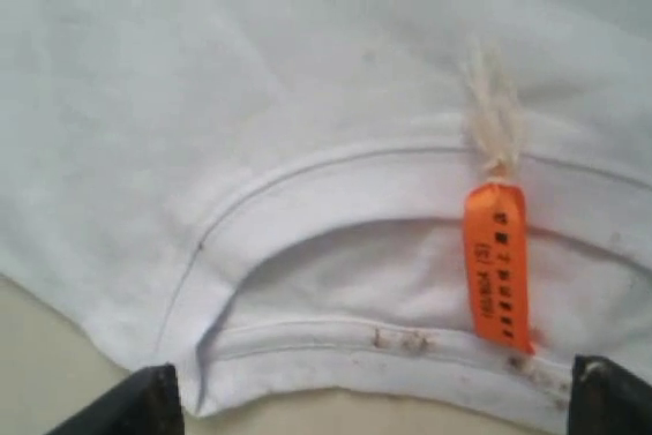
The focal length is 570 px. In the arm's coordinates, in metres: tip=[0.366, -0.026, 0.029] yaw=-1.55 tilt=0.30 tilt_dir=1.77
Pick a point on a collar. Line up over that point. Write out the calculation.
Collar: pixel (347, 345)
Going straight down, the gripper lands at: (417, 308)
Gap right in the image ≈ -0.020 m
Gap up in the image ≈ -0.017 m
Image right, in the arm's axes = (cos(yaw), sin(yaw)) = (cos(-1.55), sin(-1.55)) = (0.021, -1.000)
Image up, in the arm's axes = (-sin(yaw), cos(yaw)) = (1.000, 0.021)
Move = gap right × image right + gap up × image up = -0.020 × (0.021, -1.000) + (-0.017) × (1.000, 0.021) = (-0.017, 0.020) m
Target = tip + move = (0.366, -0.026) + (-0.017, 0.020) = (0.349, -0.006) m
Length of the move = √((-0.017)² + 0.020²) = 0.026 m
Lined up already (within 0.02 m)? 0.026 ≥ 0.02, so no
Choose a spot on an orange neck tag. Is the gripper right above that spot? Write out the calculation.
Orange neck tag: pixel (499, 268)
Going straight down, the gripper lands at: (417, 308)
Gap right in the image ≈ 0.021 m
Gap up in the image ≈ 0.022 m
Image right, in the arm's axes = (cos(yaw), sin(yaw)) = (cos(-1.55), sin(-1.55)) = (0.021, -1.000)
Image up, in the arm's axes = (-sin(yaw), cos(yaw)) = (1.000, 0.021)
Move = gap right × image right + gap up × image up = 0.021 × (0.021, -1.000) + 0.022 × (1.000, 0.021) = (0.022, -0.021) m
Target = tip + move = (0.366, -0.026) + (0.022, -0.021) = (0.388, -0.047) m
Length of the move = √(0.022² + (-0.021)²) = 0.030 m
Lined up (within 0.02 m)? 0.030 ≥ 0.02, so no
